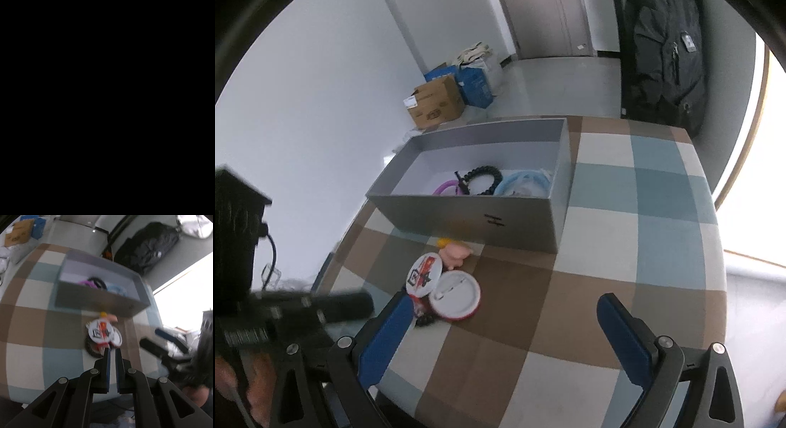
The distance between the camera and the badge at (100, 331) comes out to 6.5in.
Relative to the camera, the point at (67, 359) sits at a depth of 5.4in.
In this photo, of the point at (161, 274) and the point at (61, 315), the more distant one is the point at (161, 274).
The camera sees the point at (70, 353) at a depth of 5.6in.
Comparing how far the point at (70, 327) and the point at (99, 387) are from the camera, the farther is the point at (70, 327).
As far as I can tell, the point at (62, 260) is 8.2in from the camera.
